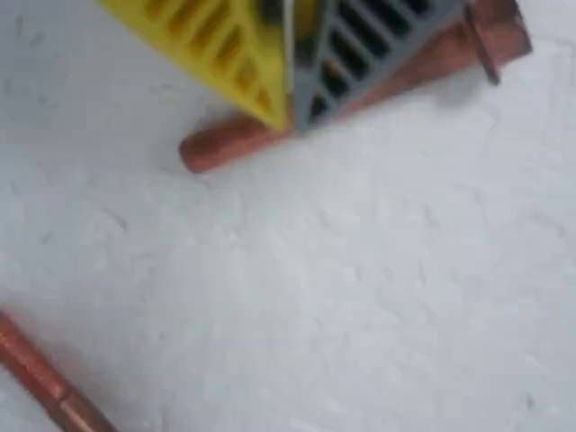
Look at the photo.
(1) Camera distance of point [333, 404] (cm)?
Solution: 16.4
(2) Guess how far point [25, 314] is from the lens. [cm]
Solution: 16.7
(3) What's the distance to point [127, 245] from the camera position (cm)?
Solution: 16.3
(4) Report the depth value at point [63, 345]. [cm]
Solution: 16.7
